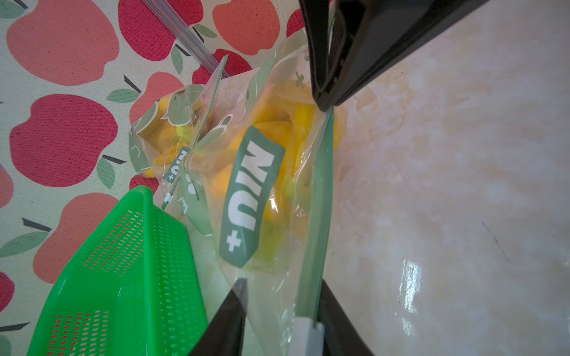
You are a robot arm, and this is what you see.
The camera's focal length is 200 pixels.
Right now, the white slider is 3.6 cm from the gripper tips.
